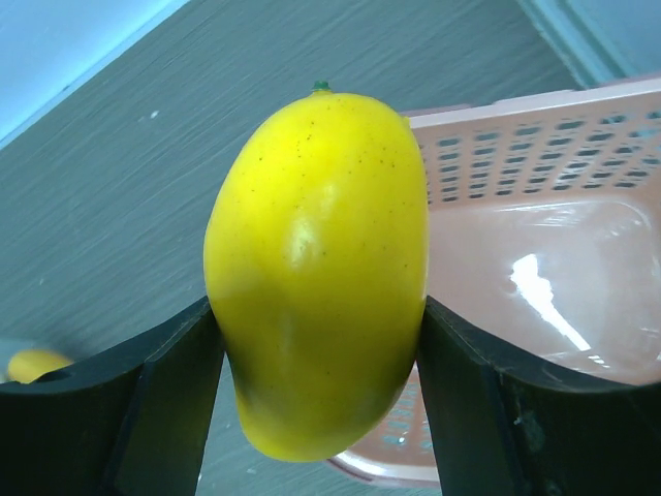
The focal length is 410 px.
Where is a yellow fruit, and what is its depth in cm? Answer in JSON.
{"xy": [315, 242], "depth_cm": 9.9}
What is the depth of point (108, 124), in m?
0.514
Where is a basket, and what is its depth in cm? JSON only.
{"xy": [544, 181], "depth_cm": 32.0}
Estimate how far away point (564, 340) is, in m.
0.339
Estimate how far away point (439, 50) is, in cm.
39.9
